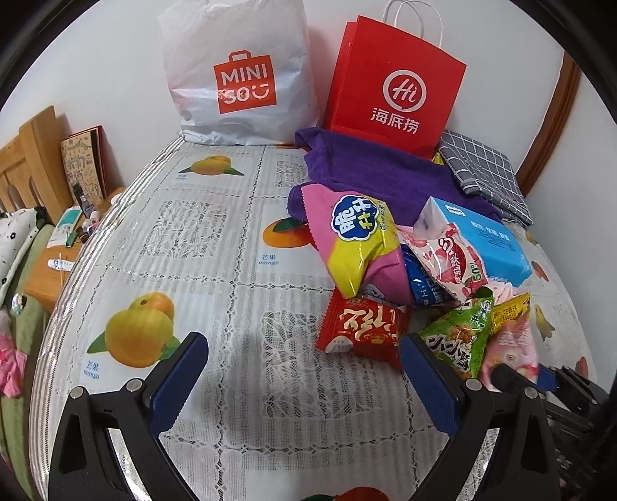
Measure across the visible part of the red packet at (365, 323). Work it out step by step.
Actual size ~ 3.9 cm
Edge pixels: (357, 355), (371, 300)
Size in the image = sqrt((371 - 357)**2 + (355 - 300)**2) = 57 px
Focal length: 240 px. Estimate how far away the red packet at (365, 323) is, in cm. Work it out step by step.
Distance from the camera = focal length * actual size / size in the image = 240 * 3.9 / 57 = 16.4 cm
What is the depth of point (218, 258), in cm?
19.3
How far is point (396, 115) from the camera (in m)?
0.342
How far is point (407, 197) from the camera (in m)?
0.322
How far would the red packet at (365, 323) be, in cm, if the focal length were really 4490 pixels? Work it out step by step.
Distance from the camera = focal length * actual size / size in the image = 4490 * 3.9 / 57 = 307.2 cm
